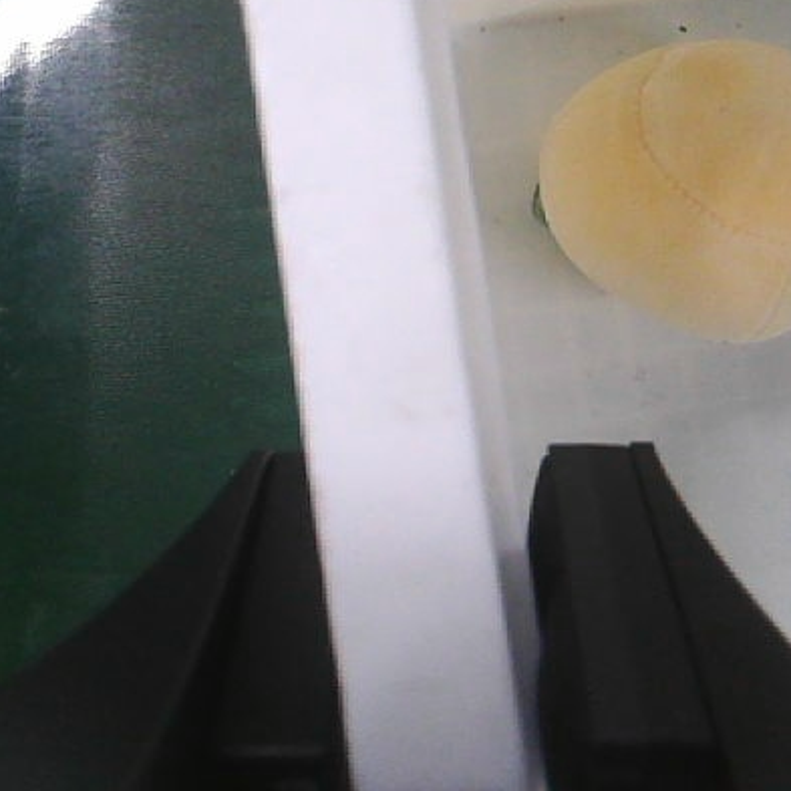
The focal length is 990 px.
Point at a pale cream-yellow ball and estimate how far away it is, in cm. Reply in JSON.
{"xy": [709, 168], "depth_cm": 23.1}
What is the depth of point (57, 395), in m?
0.290
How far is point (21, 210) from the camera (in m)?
0.298
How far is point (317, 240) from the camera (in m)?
0.090
